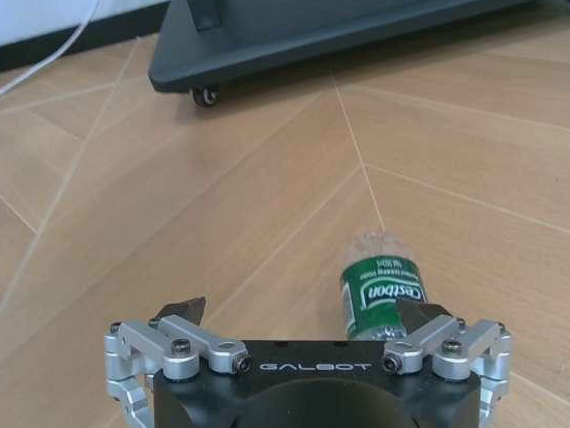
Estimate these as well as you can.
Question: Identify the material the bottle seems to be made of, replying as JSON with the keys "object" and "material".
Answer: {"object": "bottle", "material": "clear plastic"}

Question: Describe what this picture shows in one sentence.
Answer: A robot gripper marked GALBOT is in front of a clear bottle with a green Cestbon label on a wood-look floor, with a dark wheeled base near a wall in the background.

Question: i need the depth for the floor @ 161,209
Give it in cm.
Answer: 47.3 cm.

Question: Is the spot at 48,319 further away from the camera than the spot at 58,240?
Answer: No.

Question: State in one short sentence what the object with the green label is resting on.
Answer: The bottle with the green label is lying on the wood-look floor.

